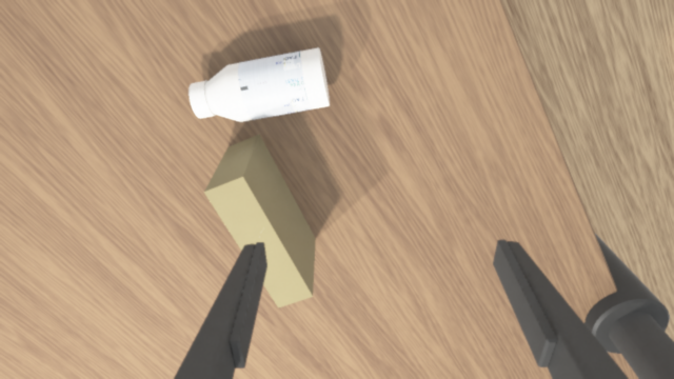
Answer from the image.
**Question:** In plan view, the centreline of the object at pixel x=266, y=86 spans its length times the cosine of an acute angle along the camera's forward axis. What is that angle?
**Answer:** about 81 deg

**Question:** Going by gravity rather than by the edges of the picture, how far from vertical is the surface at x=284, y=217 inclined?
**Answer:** about 0 deg

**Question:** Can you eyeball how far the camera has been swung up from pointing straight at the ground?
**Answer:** about 28 deg

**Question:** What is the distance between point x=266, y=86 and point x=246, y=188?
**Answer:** about 8 cm

